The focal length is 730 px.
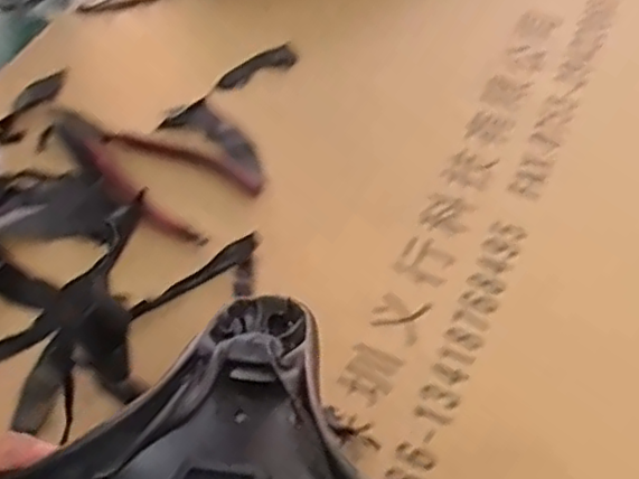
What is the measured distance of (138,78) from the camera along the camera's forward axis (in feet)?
1.79

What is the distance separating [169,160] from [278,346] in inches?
7.21

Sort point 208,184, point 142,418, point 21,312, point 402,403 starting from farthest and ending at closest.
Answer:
point 208,184, point 21,312, point 402,403, point 142,418

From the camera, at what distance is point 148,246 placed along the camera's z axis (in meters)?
0.43

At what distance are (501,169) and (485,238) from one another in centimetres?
5.5

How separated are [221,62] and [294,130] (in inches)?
3.81

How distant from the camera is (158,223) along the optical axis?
1.419ft

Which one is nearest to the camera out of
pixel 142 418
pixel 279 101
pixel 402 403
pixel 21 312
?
pixel 142 418

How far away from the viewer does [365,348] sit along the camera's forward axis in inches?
15.33

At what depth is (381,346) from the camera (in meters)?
0.39

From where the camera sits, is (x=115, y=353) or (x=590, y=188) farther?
(x=590, y=188)

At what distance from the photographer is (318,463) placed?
0.946 ft

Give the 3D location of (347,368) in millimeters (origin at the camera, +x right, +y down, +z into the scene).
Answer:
(15, 67, 383)

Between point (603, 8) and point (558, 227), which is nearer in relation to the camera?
point (558, 227)

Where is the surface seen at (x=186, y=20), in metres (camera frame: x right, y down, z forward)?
(-0.103, -0.170, 0.571)

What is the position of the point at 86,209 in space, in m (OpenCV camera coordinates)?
(-0.138, -0.018, 0.438)

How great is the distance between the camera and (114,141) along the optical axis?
0.48 m

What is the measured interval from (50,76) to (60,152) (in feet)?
0.25

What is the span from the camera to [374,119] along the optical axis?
0.54m

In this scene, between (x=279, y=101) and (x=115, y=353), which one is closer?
(x=115, y=353)

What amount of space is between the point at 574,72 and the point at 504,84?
52 millimetres

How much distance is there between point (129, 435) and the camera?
0.986 ft
